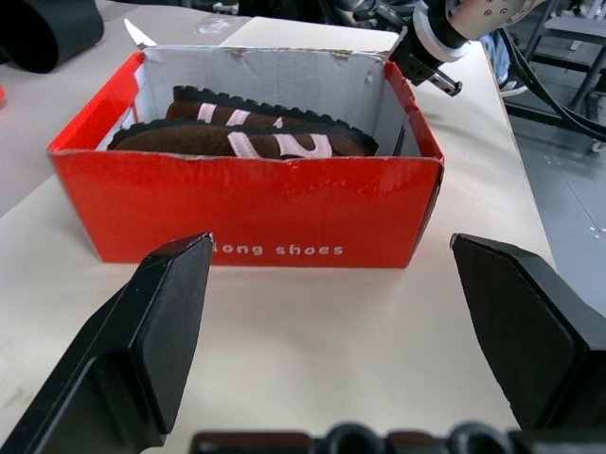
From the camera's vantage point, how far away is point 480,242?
0.300 ft

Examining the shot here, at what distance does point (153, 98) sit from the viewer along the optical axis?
0.286 metres

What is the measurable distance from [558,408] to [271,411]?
0.133 m

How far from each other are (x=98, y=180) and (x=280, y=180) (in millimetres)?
89

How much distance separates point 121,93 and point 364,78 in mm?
179

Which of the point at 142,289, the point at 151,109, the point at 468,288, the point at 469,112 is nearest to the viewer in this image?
the point at 142,289

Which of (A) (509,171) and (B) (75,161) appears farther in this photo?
(A) (509,171)

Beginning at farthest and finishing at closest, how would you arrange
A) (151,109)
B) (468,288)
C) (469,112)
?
(469,112) → (151,109) → (468,288)

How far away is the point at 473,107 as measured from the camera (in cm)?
40.7

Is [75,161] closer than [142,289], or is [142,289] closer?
[142,289]

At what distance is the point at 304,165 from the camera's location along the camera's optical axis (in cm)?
17.9

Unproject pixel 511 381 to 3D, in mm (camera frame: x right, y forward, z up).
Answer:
(42, 75, -31)

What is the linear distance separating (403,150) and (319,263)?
0.305ft

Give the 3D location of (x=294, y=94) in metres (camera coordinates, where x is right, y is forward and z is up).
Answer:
(-0.008, 0.300, 0.108)

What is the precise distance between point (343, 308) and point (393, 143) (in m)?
0.130

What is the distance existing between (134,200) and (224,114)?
0.097 m

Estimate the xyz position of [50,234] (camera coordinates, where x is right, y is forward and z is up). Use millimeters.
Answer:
(-158, 231, -4)

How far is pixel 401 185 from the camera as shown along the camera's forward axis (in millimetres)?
189

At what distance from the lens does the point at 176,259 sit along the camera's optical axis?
0.252ft

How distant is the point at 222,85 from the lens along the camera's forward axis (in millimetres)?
291

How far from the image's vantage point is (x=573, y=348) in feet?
0.196

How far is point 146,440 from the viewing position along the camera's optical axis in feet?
0.219

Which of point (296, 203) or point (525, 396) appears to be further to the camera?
point (296, 203)
